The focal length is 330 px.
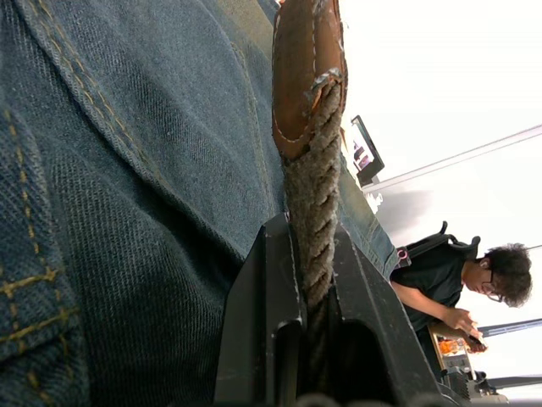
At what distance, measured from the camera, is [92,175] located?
0.08 metres

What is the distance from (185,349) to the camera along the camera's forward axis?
85 millimetres

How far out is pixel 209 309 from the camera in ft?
0.31

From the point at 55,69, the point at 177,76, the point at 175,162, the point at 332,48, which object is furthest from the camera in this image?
the point at 177,76

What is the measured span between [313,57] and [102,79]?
0.07 metres

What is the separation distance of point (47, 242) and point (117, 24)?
82 mm

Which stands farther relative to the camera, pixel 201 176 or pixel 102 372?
pixel 201 176

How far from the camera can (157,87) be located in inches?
4.74

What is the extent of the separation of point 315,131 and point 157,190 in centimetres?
5.8

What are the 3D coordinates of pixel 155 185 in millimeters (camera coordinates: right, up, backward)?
(-34, 5, -99)

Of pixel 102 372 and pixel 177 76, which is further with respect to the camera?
pixel 177 76

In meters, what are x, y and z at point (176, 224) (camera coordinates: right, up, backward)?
(-0.029, -0.007, -0.103)

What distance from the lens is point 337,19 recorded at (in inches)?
2.52

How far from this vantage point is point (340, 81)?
6.1 centimetres

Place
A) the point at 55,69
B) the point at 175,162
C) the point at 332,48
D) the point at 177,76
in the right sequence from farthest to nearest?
the point at 177,76, the point at 175,162, the point at 55,69, the point at 332,48

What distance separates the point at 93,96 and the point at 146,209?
35mm

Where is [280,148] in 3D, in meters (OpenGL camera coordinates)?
(0.002, 0.011, -0.069)

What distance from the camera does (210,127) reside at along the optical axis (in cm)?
14.7

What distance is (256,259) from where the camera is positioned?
2.84 inches

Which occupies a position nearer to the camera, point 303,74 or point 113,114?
point 303,74

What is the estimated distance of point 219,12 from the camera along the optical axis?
0.21 meters

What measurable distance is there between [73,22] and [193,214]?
64 millimetres

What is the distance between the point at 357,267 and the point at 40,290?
0.06m
